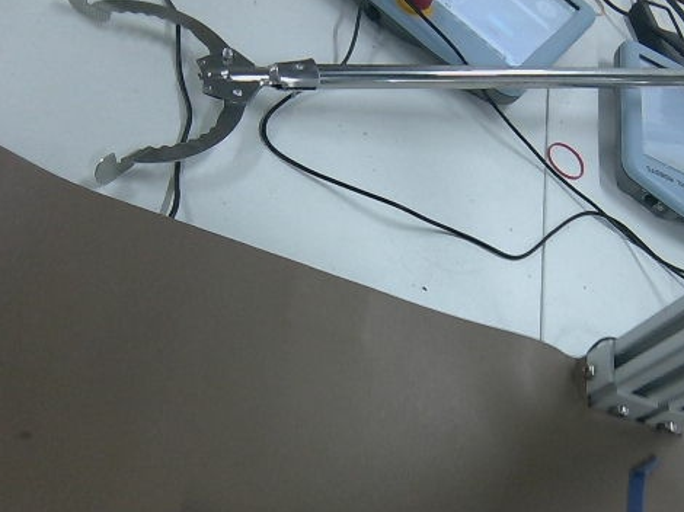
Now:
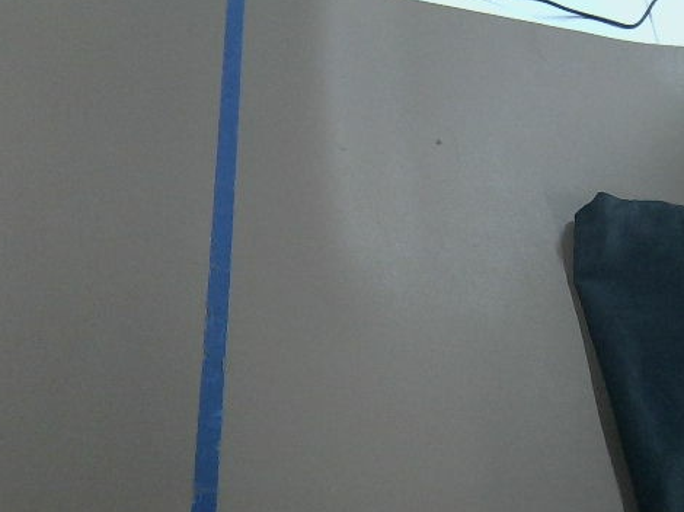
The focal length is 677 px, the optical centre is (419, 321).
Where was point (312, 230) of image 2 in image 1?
out of view
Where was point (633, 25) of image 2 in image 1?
[516, 256]
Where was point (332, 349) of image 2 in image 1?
out of view
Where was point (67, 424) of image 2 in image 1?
out of view
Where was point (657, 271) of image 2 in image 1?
out of view
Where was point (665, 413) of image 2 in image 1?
out of view
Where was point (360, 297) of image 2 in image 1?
out of view
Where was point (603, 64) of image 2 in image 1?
[383, 337]
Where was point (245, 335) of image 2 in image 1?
out of view
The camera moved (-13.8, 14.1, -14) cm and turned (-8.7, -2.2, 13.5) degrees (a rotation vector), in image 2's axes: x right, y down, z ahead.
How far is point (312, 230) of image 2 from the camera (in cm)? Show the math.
Match in image 1: out of view, so can't triangulate
Depth ≈ 35.5 cm
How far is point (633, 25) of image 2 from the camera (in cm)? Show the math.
Match in image 1: (516, 256)
Lens distortion: small
Corrected for the turn = (516, 256) rotated by (8.7, 2.2, -13.5) degrees = (515, 125)
Disparity in x = 515 − 633 = -118 px
Pixels from centre = 515 − 419 = 96 px
Depth = (focal length × move right − pixels from centre × move ahead) ÷ disparity = (677 × (-13.8) − 96 × (-14)) ÷ (-118) = (-9342.6 − (-1344)) ÷ (-118) = -7998.6 ÷ (-118) = 67.8 cm
